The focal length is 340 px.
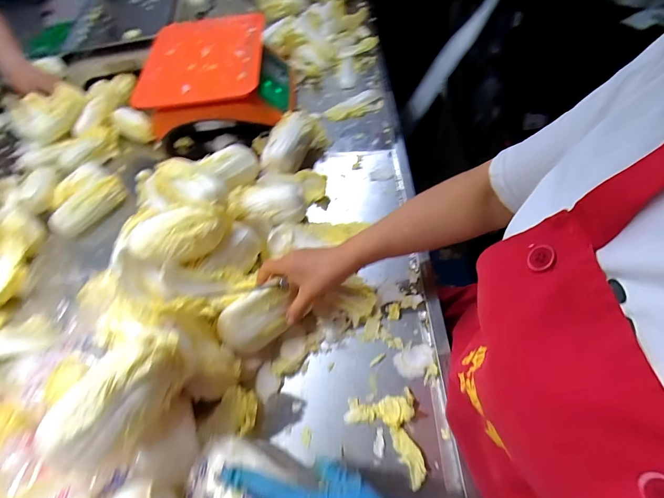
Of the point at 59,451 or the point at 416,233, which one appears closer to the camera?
the point at 59,451

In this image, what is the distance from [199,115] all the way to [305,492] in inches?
24.56

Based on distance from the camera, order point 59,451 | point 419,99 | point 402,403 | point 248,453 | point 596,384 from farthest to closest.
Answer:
point 419,99
point 402,403
point 248,453
point 59,451
point 596,384

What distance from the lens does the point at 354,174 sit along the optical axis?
0.626 meters

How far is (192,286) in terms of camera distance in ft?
1.448

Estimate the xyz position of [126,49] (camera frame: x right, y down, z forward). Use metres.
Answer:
(-0.448, -0.435, 0.741)

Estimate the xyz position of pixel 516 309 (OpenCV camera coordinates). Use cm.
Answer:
(12.9, 4.2, 23.7)

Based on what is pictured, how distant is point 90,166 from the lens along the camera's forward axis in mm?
618

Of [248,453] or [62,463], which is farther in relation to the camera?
[248,453]

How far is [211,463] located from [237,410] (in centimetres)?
7.1

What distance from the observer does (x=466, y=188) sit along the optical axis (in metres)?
0.389

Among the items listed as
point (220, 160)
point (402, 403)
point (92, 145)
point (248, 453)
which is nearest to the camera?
point (248, 453)

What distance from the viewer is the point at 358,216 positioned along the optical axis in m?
0.576

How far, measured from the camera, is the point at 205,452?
347 millimetres

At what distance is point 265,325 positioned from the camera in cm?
43.9

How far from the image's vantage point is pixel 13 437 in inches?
14.17

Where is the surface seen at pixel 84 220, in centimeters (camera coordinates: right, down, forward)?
(-42.8, -5.0, 58.7)

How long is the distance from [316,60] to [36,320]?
28.67 inches

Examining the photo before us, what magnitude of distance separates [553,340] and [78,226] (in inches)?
27.48

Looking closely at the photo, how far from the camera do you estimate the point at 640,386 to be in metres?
0.169

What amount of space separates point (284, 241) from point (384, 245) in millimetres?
180

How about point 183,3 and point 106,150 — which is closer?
point 106,150

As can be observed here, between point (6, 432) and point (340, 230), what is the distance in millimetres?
471
